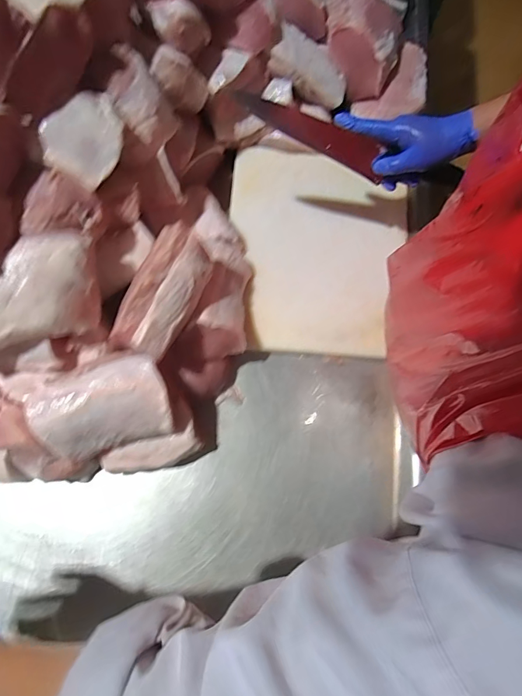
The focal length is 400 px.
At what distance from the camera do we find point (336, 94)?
705mm

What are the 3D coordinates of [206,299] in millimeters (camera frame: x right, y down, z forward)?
(-76, -66, 554)

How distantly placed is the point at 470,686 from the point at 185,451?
1.530 ft

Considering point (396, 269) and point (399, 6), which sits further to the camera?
point (399, 6)

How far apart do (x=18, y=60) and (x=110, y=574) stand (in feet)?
2.13

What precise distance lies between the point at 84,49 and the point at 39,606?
73.1cm

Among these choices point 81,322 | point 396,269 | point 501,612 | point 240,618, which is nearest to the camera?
point 501,612

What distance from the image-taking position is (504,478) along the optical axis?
0.18 m

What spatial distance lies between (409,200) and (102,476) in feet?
2.26

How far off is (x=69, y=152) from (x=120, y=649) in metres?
0.49

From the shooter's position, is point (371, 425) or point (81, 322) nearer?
point (81, 322)

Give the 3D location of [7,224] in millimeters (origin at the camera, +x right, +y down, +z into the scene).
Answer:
(-289, -140, 458)

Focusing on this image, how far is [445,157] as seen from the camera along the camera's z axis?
53.3 cm

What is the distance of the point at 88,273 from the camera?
1.580ft

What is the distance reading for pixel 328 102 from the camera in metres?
0.71

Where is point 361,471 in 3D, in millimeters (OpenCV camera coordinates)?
(160, 197, 639)

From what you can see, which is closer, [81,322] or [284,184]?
[81,322]

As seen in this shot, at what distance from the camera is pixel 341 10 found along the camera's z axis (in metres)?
0.68

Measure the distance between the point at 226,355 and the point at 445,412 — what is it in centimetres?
38.0

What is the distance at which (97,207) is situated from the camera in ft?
1.58

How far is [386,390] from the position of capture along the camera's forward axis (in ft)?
2.16

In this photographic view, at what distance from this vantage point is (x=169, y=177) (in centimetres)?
57.3

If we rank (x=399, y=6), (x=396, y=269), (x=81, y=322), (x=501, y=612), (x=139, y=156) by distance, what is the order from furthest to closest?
(x=399, y=6), (x=139, y=156), (x=81, y=322), (x=396, y=269), (x=501, y=612)
